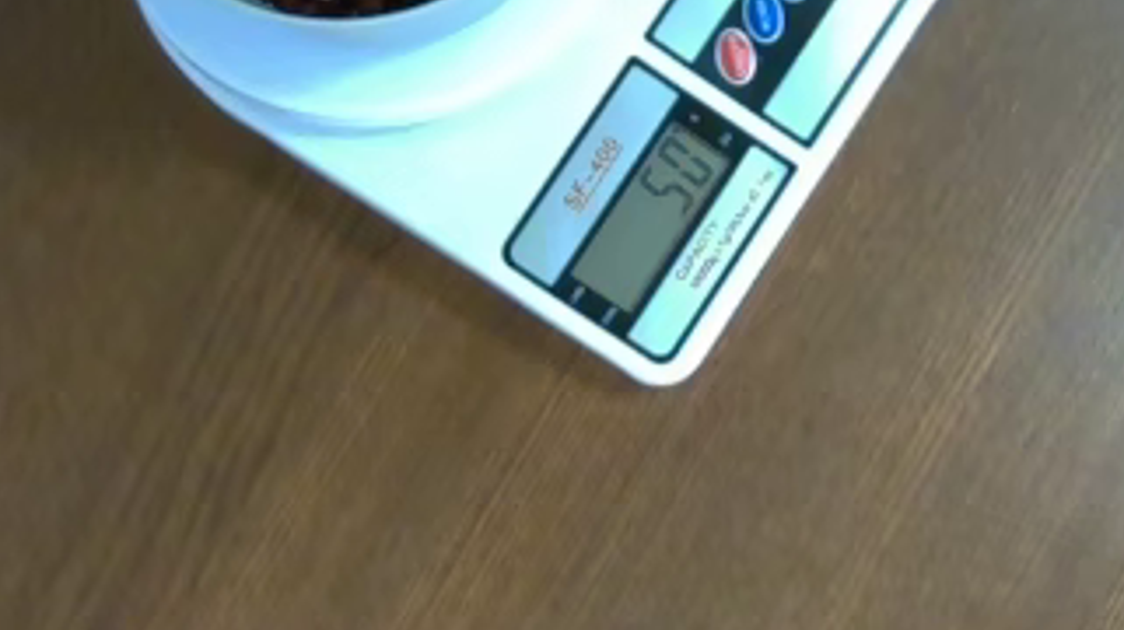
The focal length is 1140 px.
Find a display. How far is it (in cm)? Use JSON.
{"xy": [674, 187], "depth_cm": 31.6}
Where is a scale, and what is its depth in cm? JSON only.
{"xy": [597, 141], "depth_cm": 31.4}
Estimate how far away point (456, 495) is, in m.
0.33
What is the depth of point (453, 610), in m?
0.32
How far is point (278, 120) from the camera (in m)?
0.31
